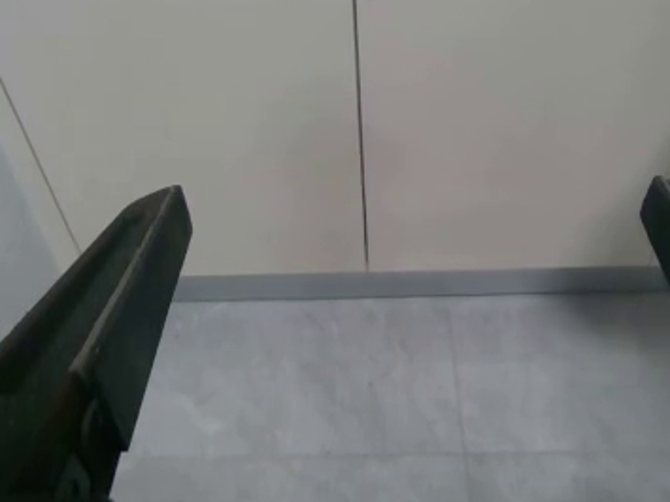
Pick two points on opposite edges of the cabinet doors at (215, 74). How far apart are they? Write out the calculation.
Physical span ≈ 39.0 cm
Edge pixels: (0, 81), (355, 71)
Span in pixels = √((355 − 0)² + (81 − 71)²) = 355 px
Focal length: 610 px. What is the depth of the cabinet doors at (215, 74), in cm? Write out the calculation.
Distance from the camera = focal length × physical span ÷ span in pixels = 610 × 39.0 ÷ 355 = 67.0 cm
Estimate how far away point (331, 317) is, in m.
0.966
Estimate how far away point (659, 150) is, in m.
0.738
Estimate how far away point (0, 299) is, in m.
0.719
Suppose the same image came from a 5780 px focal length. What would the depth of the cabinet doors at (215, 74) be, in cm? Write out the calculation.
Distance from the camera = focal length × physical span ÷ span in pixels = 5780 × 39.0 ÷ 355 = 635.0 cm
